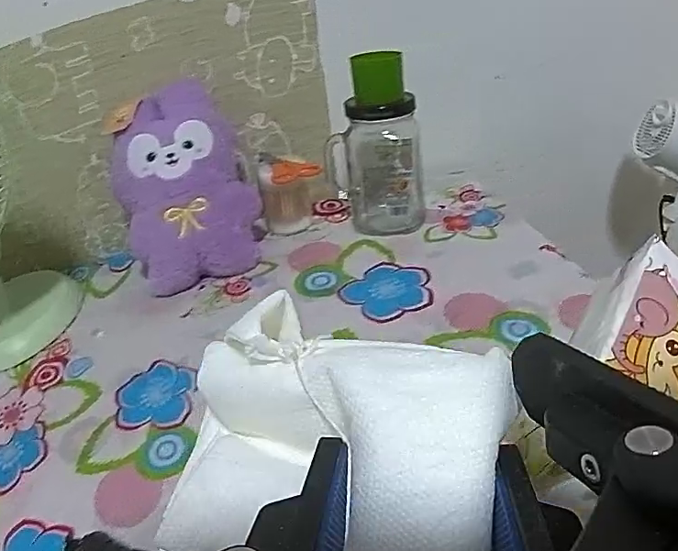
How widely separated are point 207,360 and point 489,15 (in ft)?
2.16

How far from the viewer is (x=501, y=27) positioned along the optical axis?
0.66m

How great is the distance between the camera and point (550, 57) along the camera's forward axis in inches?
27.43

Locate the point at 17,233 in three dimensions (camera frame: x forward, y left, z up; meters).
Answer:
(0.623, 0.403, 0.057)

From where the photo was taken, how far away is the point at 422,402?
0.11 meters

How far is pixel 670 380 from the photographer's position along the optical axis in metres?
0.10

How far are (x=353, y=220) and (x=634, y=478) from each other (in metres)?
0.55

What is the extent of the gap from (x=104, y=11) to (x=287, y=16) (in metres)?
0.21

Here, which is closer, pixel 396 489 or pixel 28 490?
pixel 396 489

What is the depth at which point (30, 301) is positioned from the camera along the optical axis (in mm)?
552

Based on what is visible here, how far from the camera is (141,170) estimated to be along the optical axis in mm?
545

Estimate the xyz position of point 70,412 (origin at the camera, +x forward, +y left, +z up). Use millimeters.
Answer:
(428, 229, -110)

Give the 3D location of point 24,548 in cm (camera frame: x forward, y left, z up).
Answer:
(31.0, 22.2, -17.9)

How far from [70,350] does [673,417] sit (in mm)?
538

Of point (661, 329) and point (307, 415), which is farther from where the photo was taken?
point (307, 415)

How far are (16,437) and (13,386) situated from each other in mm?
78

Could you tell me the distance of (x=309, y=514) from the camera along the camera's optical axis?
0.290ft

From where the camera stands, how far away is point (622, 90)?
744 mm

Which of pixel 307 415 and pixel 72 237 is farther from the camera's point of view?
pixel 72 237

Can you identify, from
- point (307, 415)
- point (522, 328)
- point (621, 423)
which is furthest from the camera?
point (522, 328)

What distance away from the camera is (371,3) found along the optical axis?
0.61 m

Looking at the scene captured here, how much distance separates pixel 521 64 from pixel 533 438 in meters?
0.67

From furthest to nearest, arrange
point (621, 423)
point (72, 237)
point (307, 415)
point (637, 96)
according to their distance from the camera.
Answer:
point (637, 96) → point (72, 237) → point (307, 415) → point (621, 423)
